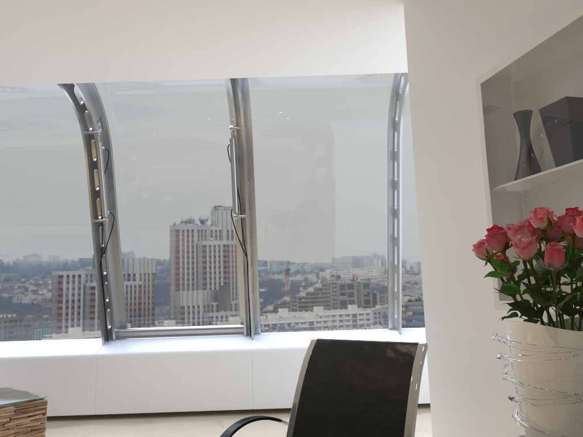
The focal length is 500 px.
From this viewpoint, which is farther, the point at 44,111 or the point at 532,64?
the point at 44,111

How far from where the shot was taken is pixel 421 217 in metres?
2.85

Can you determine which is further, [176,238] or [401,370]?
[176,238]

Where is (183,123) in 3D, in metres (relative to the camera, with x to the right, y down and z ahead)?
(-1.10, -0.97, 5.14)

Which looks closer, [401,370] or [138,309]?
[401,370]

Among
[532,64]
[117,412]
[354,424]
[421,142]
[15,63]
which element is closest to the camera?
[532,64]

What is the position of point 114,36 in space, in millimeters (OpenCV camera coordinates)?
(-1167, -1201, 3332)

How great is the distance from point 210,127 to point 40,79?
5.46ft

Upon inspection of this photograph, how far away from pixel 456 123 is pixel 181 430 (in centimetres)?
355

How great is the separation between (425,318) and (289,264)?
2745 millimetres

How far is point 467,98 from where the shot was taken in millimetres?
2399

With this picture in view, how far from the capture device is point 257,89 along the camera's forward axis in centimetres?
490

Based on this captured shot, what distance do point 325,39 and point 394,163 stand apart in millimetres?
2045

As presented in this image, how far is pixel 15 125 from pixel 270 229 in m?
2.80

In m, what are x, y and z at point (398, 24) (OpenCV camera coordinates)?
(0.70, -1.27, 3.29)

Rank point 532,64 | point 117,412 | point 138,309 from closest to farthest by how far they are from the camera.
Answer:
1. point 532,64
2. point 117,412
3. point 138,309

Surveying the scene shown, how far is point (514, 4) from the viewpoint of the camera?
2.07 m

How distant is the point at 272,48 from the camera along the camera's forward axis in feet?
11.7

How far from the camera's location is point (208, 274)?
5.44 metres

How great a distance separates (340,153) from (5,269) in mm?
3781

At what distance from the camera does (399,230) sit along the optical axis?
5.09m

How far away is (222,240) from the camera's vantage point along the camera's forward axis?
17.7ft

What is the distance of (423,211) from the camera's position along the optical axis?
2.83 m
